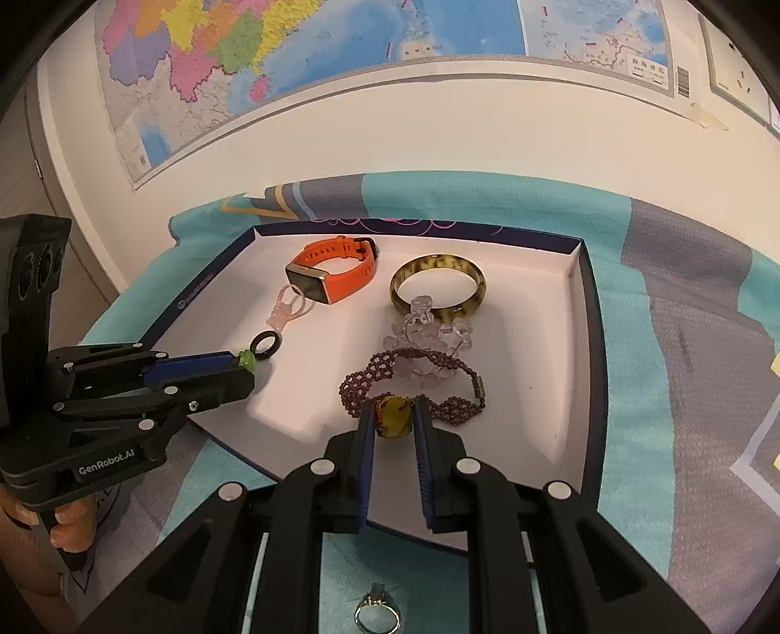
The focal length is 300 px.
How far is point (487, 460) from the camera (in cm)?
11.7
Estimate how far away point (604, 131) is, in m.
0.155
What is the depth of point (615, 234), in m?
0.196
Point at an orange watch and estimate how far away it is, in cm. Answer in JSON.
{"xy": [323, 287], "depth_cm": 19.1}
